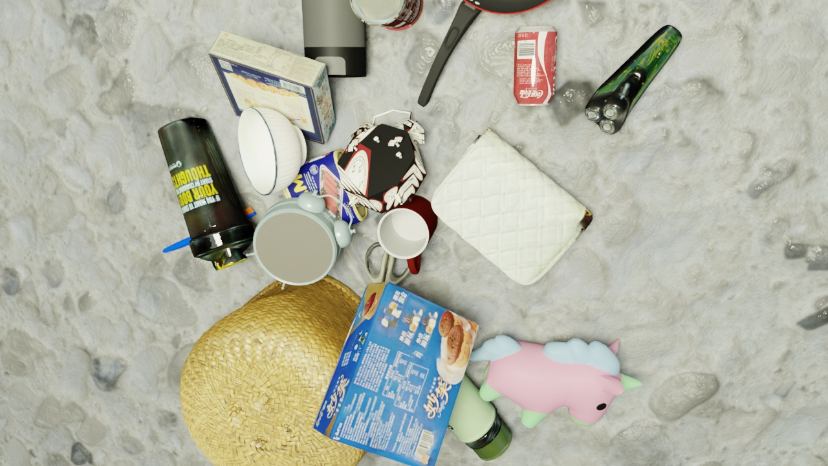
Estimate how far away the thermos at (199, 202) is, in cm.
87.9
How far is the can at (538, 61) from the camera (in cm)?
76.7
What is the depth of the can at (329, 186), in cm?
87.1
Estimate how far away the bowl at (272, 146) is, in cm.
80.9
